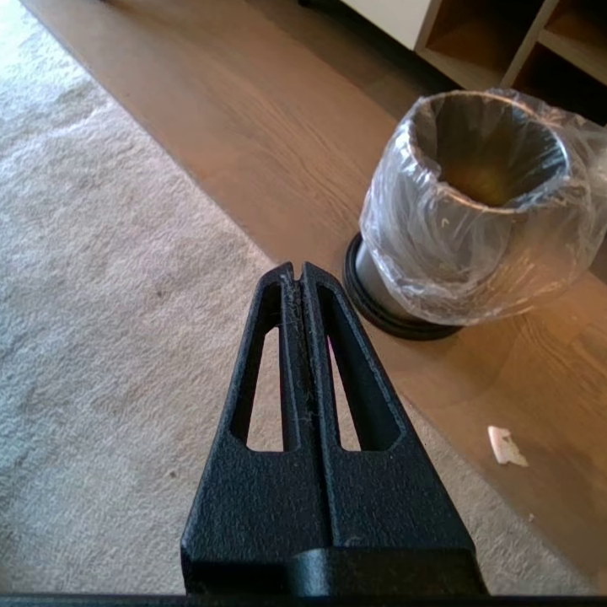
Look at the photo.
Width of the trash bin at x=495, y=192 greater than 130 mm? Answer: Yes.
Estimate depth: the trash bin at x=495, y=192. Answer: It's roughly 73.1 cm from the lens.
